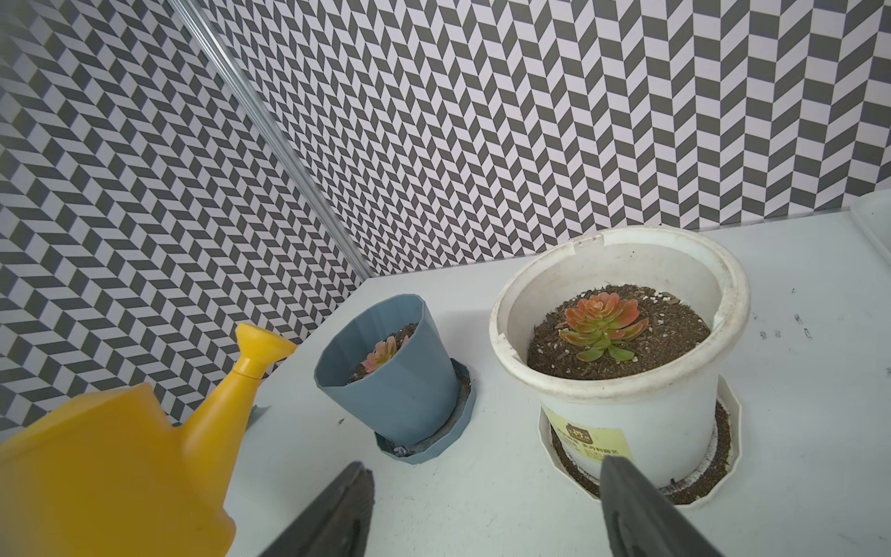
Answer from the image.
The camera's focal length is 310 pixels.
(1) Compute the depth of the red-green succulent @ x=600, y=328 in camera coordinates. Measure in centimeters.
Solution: 24.0 cm
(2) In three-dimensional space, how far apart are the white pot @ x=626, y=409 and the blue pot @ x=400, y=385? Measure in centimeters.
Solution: 19.8 cm
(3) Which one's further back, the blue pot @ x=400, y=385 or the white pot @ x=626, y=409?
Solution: the blue pot
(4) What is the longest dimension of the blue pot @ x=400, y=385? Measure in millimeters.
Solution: 186 mm
